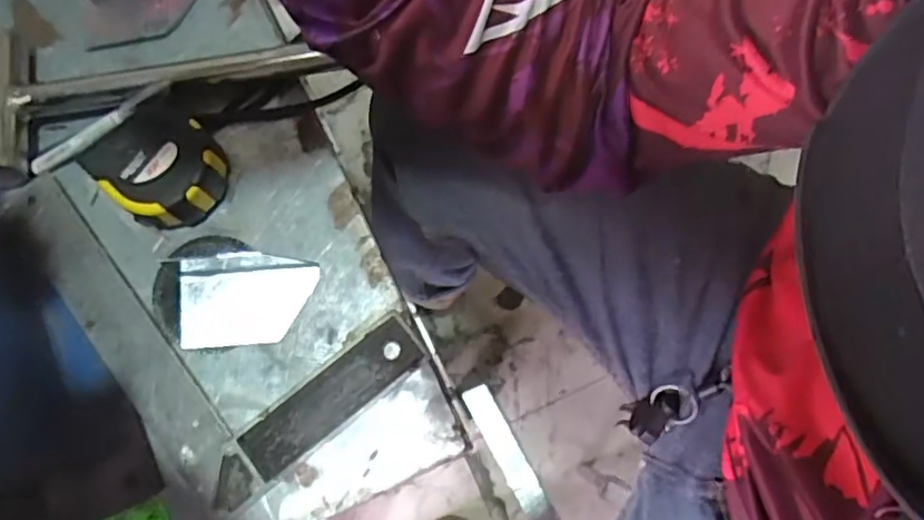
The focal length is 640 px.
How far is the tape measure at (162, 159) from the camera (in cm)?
47.7
